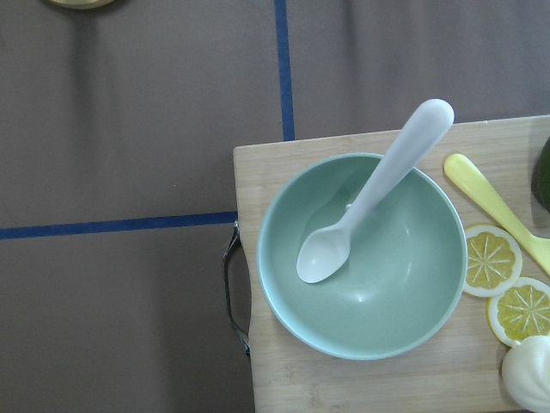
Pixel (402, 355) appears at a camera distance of 32.8 cm.
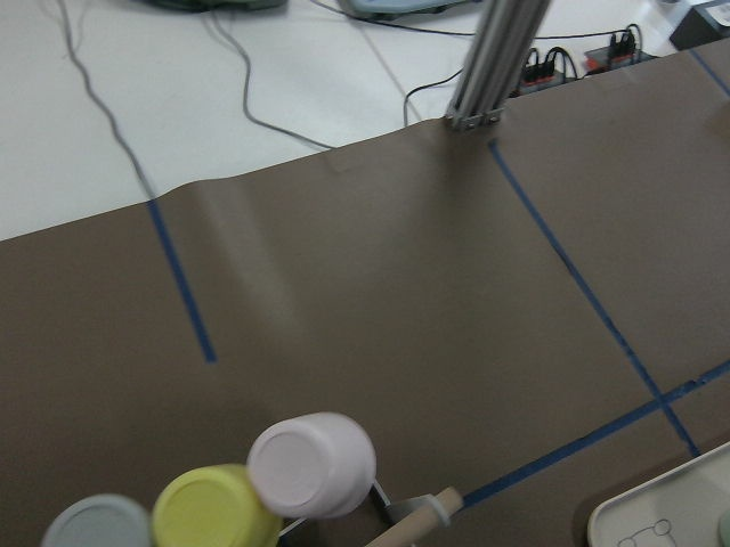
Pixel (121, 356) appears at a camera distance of 49.2 cm.
